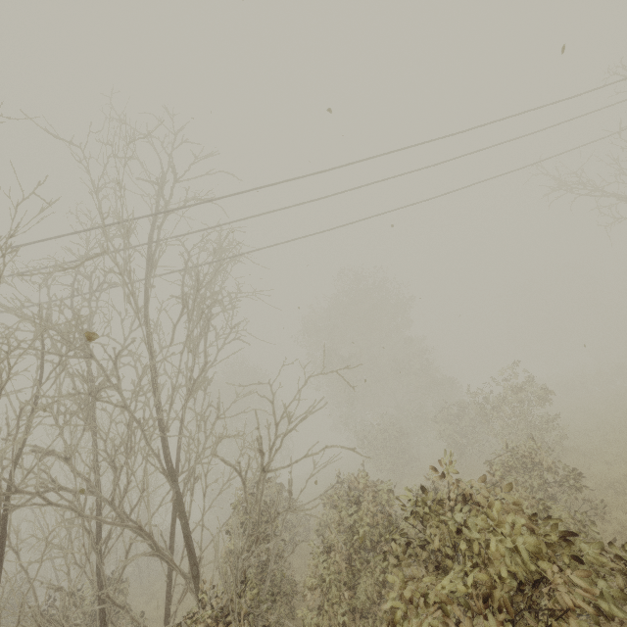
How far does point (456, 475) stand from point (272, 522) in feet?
43.9

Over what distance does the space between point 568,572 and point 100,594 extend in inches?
269

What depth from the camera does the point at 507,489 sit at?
382 centimetres

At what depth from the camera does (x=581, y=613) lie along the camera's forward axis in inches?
140

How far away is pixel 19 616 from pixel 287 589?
17.7 feet

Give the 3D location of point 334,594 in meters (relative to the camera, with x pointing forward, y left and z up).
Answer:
(6.31, -0.42, -5.65)

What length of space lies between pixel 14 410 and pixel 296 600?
27.4 ft

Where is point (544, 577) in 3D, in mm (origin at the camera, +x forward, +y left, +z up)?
(3584, -2638, -3018)

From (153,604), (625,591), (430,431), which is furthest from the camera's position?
(430,431)

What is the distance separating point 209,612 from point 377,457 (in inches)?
690

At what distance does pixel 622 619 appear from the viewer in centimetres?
352

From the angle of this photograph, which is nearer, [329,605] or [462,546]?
[462,546]

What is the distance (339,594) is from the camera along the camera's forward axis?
6207mm

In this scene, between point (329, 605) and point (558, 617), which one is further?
point (329, 605)

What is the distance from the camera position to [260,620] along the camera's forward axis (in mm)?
5492

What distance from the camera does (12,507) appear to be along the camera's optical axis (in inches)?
185

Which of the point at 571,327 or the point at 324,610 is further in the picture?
the point at 571,327

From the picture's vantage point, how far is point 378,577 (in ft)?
19.5

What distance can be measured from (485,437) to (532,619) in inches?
809

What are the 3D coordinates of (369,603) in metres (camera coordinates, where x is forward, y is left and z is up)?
(6.04, -1.08, -5.59)

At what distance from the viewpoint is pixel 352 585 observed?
6.32m

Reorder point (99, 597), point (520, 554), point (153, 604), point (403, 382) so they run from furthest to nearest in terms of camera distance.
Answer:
point (403, 382) → point (153, 604) → point (99, 597) → point (520, 554)
